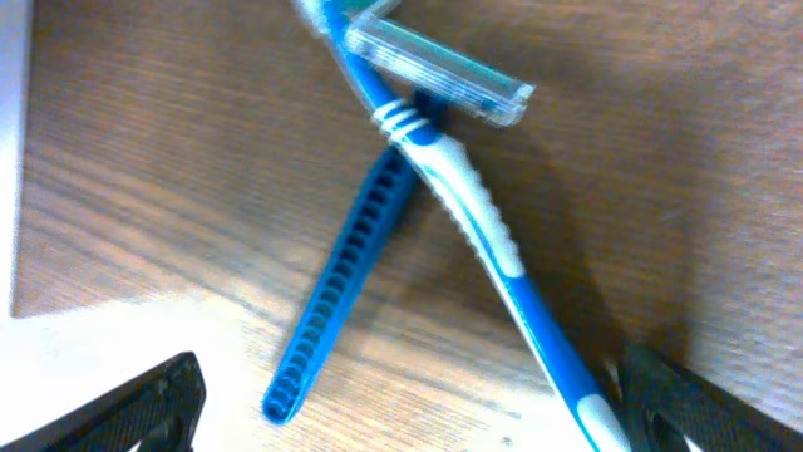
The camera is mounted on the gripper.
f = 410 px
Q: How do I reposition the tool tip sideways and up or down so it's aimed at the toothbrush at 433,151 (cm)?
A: Translate 0.8 centimeters to the right and 4.7 centimeters up.
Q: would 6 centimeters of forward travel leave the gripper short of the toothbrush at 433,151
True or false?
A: false
